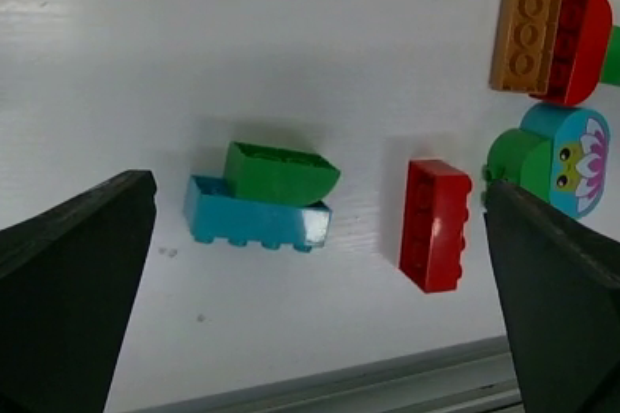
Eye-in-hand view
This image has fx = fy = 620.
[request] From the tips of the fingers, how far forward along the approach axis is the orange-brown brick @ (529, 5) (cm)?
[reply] ~18.2 cm.
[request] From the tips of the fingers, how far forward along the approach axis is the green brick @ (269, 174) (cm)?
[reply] ~7.6 cm.
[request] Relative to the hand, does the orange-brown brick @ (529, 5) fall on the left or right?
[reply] Right.
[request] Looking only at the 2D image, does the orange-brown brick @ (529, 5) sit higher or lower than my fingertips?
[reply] Higher.
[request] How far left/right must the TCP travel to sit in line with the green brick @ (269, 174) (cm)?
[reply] 2.7 cm left.
